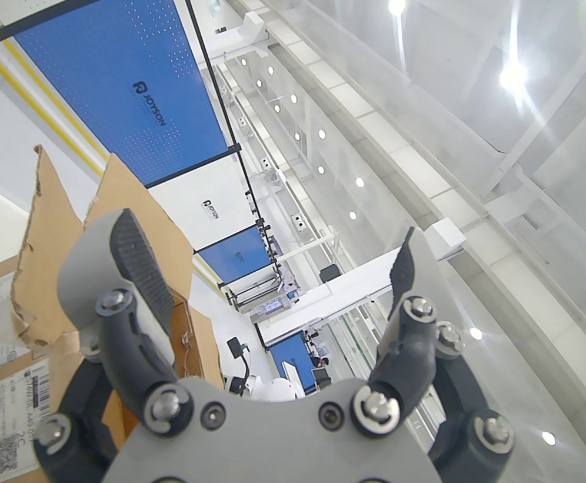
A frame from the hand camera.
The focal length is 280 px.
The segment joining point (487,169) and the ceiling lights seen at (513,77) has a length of 7.5 ft.
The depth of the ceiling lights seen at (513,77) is 17.5 ft.
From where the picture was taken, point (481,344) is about 24.9 ft away.
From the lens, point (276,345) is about 24.3 ft away.
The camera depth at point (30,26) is 4.3 ft.
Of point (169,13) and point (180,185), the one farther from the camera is point (180,185).
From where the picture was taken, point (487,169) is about 23.1 ft away.
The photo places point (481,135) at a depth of 22.0 ft.
